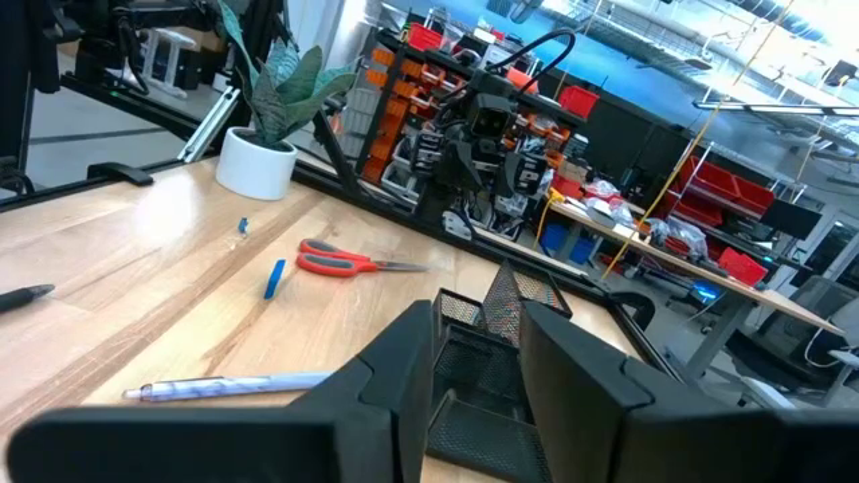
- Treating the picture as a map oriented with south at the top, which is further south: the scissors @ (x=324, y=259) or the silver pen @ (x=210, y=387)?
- The scissors.
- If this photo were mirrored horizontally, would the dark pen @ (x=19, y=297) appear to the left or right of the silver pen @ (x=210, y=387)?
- Right.
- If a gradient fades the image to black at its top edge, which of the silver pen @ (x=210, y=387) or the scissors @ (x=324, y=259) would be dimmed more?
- The scissors.
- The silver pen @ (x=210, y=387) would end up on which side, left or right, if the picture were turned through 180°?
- Right.
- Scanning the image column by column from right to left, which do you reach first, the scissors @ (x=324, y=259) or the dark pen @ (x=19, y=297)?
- The scissors.
